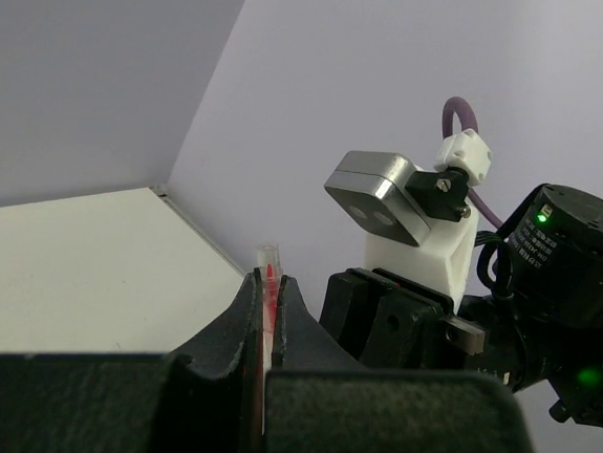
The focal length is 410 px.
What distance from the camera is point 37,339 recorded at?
484 millimetres

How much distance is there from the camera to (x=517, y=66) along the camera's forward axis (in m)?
0.581

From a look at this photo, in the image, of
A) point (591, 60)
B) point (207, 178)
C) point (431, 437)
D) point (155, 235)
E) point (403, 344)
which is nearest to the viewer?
point (431, 437)

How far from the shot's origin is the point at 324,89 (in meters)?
0.714

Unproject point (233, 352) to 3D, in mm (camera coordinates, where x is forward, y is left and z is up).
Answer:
(79, 13, -25)

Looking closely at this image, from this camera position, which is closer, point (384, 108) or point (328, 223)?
point (384, 108)

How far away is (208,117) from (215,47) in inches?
5.31

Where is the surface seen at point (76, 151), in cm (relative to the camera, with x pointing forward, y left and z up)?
(67.4, 37.6, 12.5)

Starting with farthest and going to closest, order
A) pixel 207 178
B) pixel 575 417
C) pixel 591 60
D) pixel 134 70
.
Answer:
pixel 207 178, pixel 134 70, pixel 591 60, pixel 575 417

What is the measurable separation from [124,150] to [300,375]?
31.90 inches

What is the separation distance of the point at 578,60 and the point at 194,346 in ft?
2.147

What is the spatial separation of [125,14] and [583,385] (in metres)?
0.675

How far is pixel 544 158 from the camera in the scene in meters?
0.587

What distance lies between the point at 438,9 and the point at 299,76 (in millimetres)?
244

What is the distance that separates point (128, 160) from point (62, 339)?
39.2cm

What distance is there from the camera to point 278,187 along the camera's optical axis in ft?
2.597

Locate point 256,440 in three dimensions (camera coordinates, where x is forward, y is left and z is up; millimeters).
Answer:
(65, 7, -35)

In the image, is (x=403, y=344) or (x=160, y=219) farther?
(x=160, y=219)

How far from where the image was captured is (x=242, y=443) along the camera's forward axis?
0.202 ft

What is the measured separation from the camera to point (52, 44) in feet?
1.759

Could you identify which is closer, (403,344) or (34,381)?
(34,381)

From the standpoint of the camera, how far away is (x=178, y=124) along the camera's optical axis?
32.64 inches

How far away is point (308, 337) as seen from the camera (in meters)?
0.089
